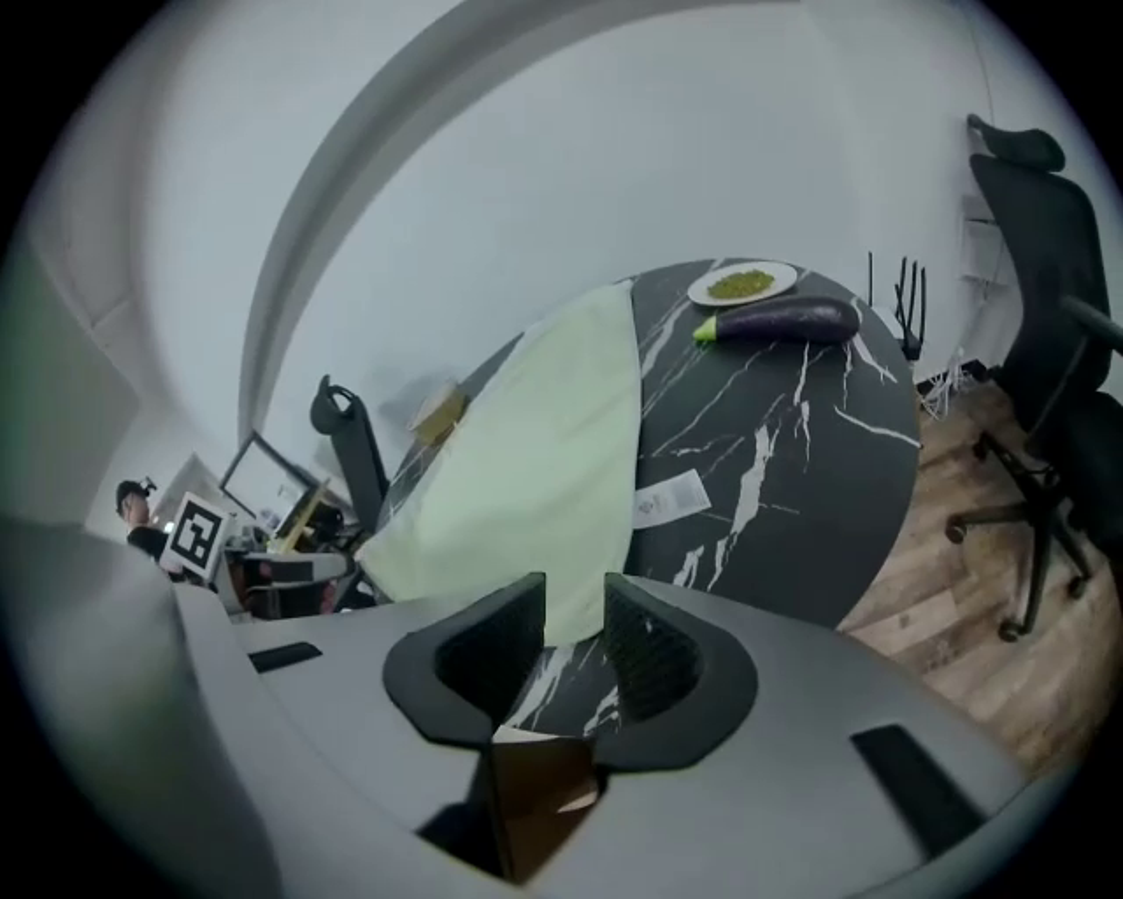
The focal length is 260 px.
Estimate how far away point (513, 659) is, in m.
0.076
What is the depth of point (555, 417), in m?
0.310
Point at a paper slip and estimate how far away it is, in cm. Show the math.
Location: (671, 499)
Edges: (634, 514), (703, 487)
Apparent span = √((703 − 634)² + (514 − 487)²) = 74 px
Physical span ≈ 5.1 cm
Depth = focal length × physical span ÷ apparent span = 260 × 5.1 ÷ 74 = 17.9 cm
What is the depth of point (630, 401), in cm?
26.5
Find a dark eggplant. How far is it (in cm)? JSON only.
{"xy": [779, 320], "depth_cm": 19.7}
